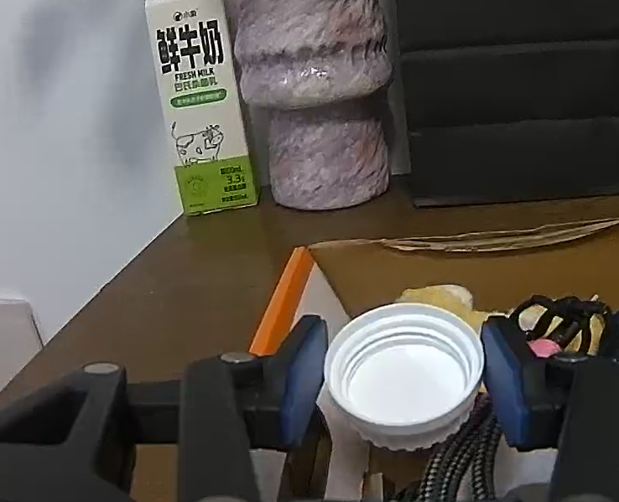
From where the picture was taken, point <574, 172> is about 46.9 cm away.
Seen from the camera, point <357, 68> lies at a depth of 49.0 cm.
Point <574, 172> and point <382, 219> are 16.2 cm apart.
The estimated depth of point <273, 131> from the camera is 54.5 cm.
The depth at point <427, 95> is 48.2 cm.
Between point <382, 219> and point <522, 234>, the one that lies farther from the camera is point <382, 219>.
Point <273, 131> and point <357, 68> sit about 9.9 cm from each other.
In camera coordinates, point <179, 336> has a depth of 38.4 cm.
